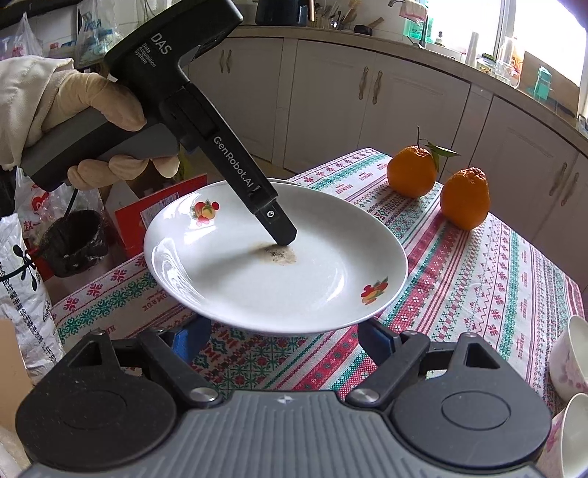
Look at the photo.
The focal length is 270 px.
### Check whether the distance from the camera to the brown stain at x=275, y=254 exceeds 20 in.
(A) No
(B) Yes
A

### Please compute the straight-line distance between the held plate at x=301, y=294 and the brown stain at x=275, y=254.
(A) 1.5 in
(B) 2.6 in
A

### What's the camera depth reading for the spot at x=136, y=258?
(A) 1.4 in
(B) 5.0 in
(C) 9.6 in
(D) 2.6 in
C

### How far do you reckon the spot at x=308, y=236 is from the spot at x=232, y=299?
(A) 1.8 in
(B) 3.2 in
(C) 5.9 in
B

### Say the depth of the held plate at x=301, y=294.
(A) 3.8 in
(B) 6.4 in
B

